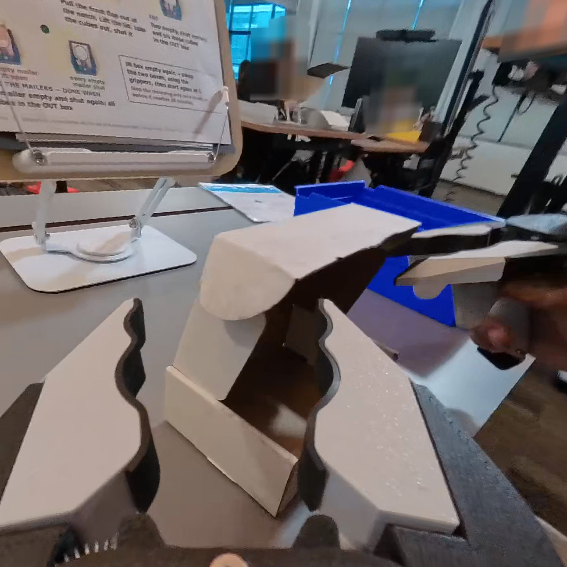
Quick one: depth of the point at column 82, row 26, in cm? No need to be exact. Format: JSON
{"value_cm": 34}
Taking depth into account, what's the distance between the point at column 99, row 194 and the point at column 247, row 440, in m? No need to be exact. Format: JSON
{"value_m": 0.68}
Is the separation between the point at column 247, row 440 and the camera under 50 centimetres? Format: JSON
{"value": true}
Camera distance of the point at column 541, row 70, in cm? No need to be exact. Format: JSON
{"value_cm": 175}
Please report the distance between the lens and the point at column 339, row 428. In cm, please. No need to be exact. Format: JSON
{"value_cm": 8}
